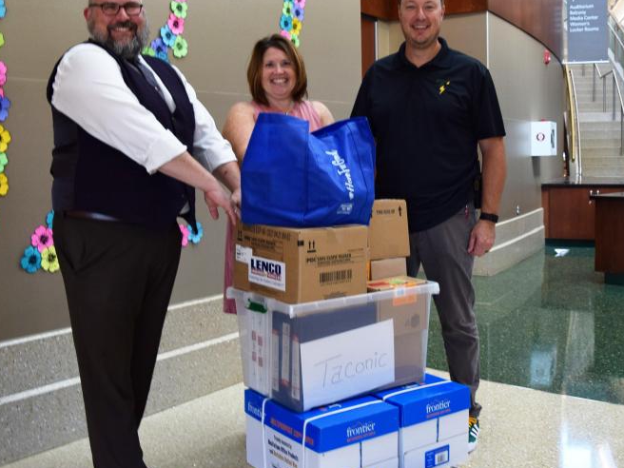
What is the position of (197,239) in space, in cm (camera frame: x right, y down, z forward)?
(-54, 2, 362)

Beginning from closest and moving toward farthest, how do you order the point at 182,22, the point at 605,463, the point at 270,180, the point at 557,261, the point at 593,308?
the point at 270,180, the point at 605,463, the point at 182,22, the point at 593,308, the point at 557,261

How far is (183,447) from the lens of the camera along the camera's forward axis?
2.95m

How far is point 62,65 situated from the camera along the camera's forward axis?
205 centimetres

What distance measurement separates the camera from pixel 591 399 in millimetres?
3356

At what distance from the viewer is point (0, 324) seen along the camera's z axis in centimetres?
285

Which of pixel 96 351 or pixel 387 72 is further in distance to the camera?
pixel 387 72

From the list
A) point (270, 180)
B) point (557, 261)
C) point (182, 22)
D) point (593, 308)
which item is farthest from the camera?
point (557, 261)

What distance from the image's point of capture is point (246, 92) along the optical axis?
3798 millimetres

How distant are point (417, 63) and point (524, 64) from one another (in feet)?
19.9

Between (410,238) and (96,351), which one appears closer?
(96,351)

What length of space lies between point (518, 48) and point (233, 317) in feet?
18.3

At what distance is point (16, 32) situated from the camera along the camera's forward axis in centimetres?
283

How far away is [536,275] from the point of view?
275 inches

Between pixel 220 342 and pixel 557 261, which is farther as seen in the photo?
pixel 557 261

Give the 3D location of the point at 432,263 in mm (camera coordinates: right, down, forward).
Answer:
(444, 110, 2742)

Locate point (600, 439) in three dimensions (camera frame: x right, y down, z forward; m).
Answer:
(1.11, 0.79, 2.85)

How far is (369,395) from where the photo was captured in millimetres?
2223

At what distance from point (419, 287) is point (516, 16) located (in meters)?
6.38

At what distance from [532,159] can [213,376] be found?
630cm

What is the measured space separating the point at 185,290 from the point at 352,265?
1644 mm

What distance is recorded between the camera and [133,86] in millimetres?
2094

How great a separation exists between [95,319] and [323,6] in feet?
9.00
